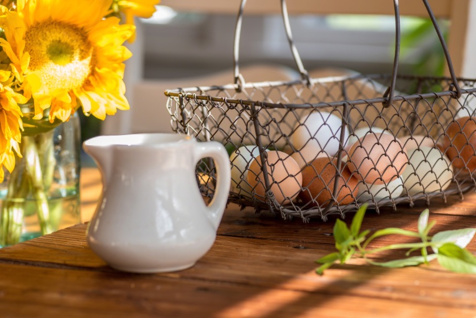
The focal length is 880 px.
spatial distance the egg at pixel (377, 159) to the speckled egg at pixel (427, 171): 0.091 m
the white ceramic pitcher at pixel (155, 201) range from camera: 0.644 m
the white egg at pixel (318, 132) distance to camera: 0.871 m
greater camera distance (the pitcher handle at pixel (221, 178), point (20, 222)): Point (20, 222)
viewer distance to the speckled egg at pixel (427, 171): 0.836 m
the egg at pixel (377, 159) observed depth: 0.767 m
